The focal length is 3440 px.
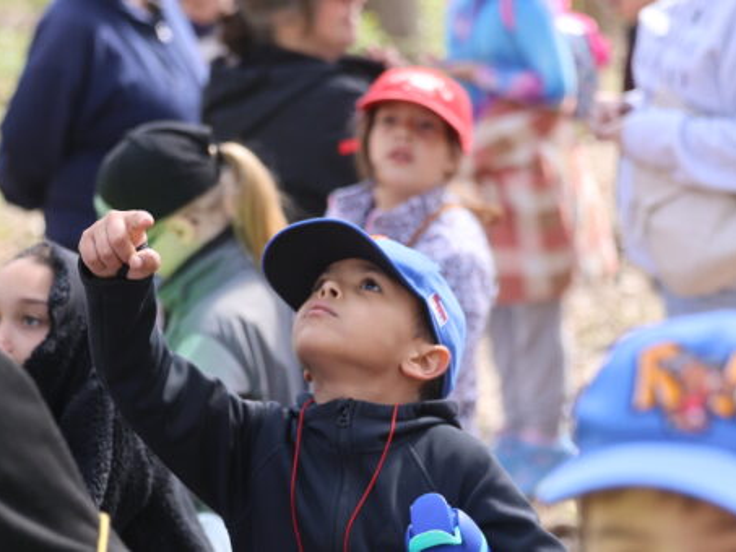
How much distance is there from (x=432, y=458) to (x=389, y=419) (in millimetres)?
123

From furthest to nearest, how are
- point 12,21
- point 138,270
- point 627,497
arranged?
1. point 12,21
2. point 138,270
3. point 627,497

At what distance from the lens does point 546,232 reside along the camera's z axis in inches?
541

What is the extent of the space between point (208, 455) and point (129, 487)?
0.95m

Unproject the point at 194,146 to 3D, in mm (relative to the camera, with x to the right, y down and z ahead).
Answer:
(-510, -379, 10092)

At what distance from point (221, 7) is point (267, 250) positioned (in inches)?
350

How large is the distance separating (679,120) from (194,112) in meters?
2.49

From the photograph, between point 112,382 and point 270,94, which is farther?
point 270,94

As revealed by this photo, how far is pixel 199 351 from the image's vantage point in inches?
366

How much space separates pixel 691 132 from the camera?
10.8 m

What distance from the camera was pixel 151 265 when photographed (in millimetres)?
6210

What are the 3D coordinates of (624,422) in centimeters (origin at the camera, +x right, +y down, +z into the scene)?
(29, 17, 391)

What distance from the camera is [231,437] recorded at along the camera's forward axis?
6706mm

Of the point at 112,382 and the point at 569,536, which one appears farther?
the point at 569,536

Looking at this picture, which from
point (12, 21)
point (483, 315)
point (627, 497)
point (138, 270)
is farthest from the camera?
point (12, 21)

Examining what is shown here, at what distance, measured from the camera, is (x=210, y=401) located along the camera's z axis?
662 cm

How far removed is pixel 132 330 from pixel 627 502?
2.47 meters

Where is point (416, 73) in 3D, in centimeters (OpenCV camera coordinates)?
(15, -63, 1064)

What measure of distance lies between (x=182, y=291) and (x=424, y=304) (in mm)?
2841

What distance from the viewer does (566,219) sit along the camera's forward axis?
13822mm

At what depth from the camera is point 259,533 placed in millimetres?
6664

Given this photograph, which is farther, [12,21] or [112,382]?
[12,21]

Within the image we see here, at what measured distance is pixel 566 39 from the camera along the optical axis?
14.5 meters
